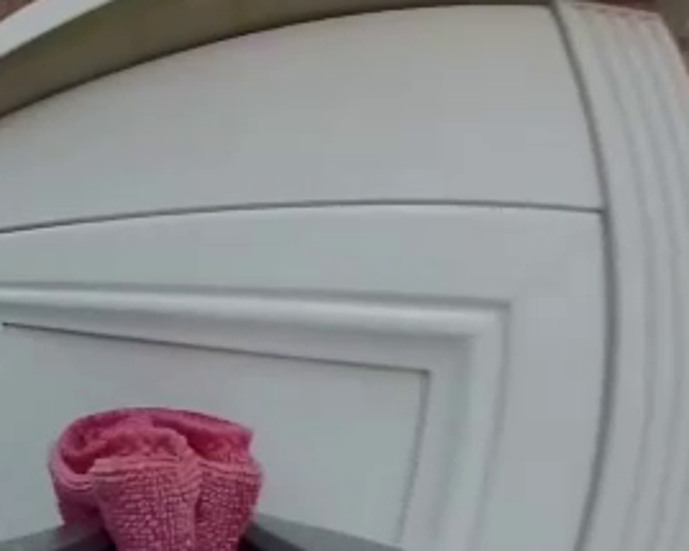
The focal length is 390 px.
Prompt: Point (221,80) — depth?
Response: The estimated depth of point (221,80) from the camera is 0.164 m.

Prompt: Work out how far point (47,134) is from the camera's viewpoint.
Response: Point (47,134) appears at a camera distance of 0.177 m.

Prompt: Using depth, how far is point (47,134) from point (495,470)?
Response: In the real scene, point (47,134) and point (495,470) are separated by 0.264 m, point to point.

